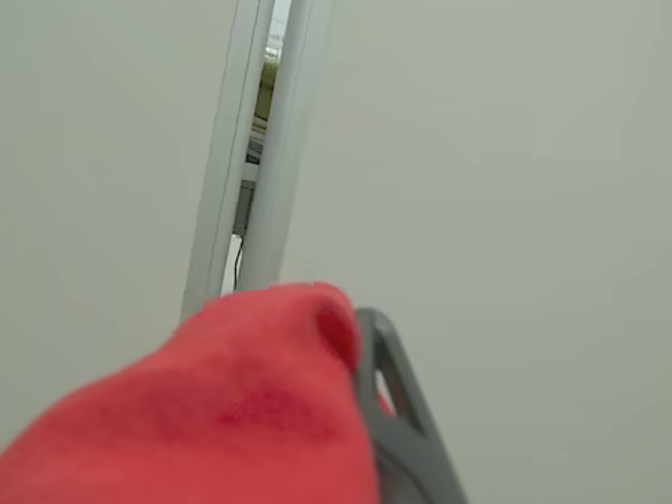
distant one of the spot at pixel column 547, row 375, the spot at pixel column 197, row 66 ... spot at pixel column 547, row 375
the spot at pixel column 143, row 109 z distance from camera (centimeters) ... 55.8
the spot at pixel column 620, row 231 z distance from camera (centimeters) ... 68.3
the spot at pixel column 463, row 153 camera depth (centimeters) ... 63.4
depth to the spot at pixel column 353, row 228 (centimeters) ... 61.6
